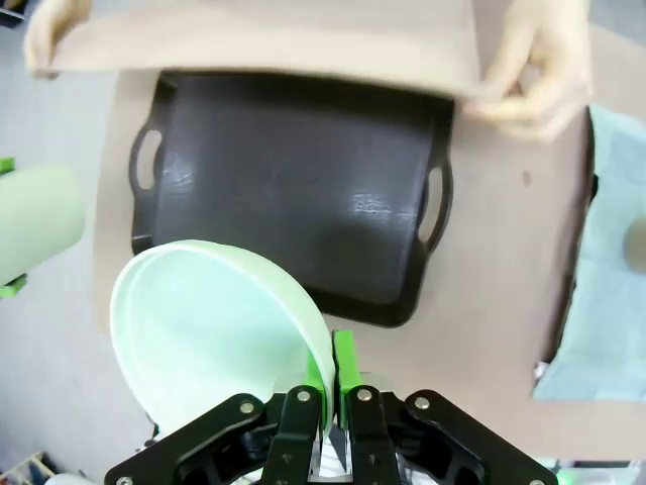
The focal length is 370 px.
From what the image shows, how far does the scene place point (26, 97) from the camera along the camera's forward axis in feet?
5.527

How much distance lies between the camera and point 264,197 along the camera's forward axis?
44.3 centimetres

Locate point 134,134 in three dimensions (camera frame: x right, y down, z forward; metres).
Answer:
(-0.285, -0.175, 0.484)

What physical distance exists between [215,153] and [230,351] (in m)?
0.345

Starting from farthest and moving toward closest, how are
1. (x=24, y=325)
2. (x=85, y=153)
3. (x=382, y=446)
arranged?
1. (x=24, y=325)
2. (x=85, y=153)
3. (x=382, y=446)

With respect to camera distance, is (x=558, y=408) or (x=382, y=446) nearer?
(x=382, y=446)

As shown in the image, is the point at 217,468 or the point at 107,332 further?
the point at 107,332

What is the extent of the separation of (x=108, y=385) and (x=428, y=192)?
2.088 meters

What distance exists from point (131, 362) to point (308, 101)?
35.7 cm

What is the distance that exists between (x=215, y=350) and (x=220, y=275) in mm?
43

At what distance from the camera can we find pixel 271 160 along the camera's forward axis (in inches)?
17.16

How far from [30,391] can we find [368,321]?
3007 mm

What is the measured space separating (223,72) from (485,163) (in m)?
0.347

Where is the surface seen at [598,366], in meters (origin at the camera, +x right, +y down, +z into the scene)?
(0.337, 0.141, 0.347)

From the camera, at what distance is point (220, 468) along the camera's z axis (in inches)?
3.55

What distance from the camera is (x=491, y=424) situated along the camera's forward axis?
412 millimetres

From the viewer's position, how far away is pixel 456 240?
1.316 feet

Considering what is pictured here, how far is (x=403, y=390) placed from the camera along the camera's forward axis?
43.5 centimetres

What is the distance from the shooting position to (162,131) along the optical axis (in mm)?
462

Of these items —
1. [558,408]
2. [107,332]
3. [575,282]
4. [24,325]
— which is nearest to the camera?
[575,282]

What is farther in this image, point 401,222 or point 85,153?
point 85,153

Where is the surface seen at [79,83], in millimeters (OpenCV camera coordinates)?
(-1350, -927, 1555)

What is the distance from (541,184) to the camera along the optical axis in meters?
0.369
